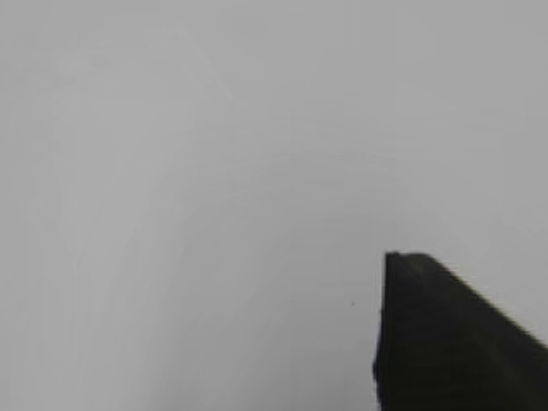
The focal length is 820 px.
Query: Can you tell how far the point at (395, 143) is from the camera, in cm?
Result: Approximately 43.6 centimetres.
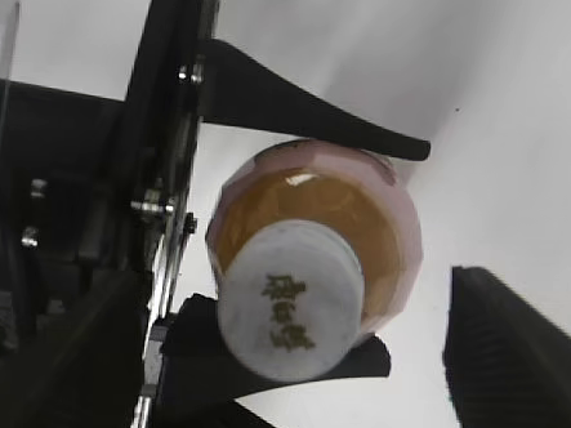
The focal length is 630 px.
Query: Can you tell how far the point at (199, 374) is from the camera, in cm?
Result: Approximately 17.7 centimetres.
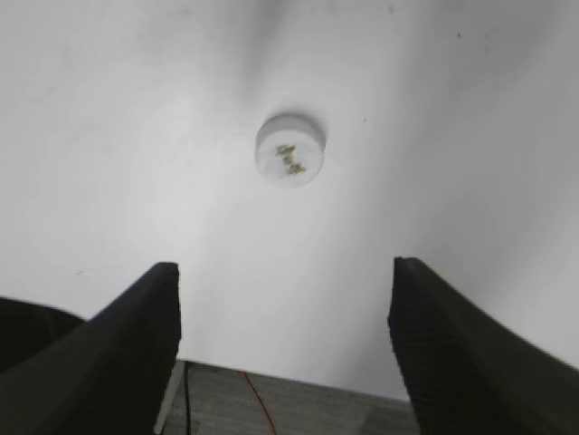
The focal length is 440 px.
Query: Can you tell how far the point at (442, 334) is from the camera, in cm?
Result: Approximately 8.7 centimetres.
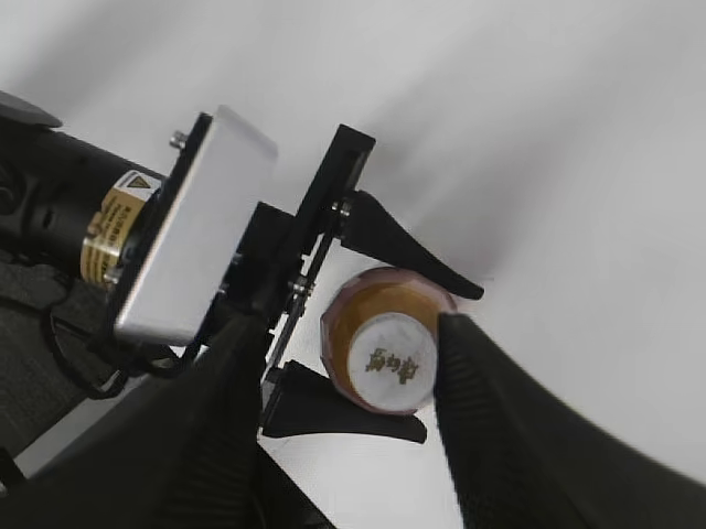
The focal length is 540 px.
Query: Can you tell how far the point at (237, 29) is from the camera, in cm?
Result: Approximately 40.6 centimetres.
